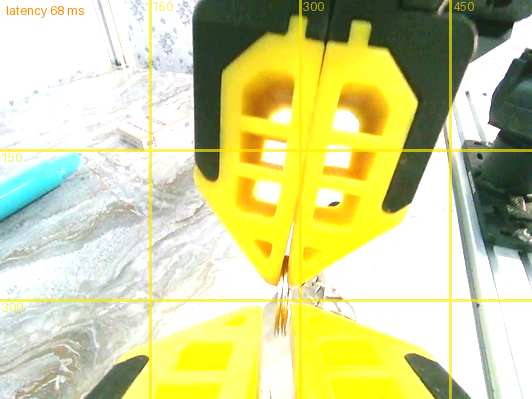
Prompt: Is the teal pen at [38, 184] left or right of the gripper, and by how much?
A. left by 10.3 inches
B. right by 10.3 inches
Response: A.

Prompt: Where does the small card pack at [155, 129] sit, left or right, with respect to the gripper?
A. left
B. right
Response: A.

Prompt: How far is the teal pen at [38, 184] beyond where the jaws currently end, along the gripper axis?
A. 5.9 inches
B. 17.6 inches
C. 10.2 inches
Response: C.

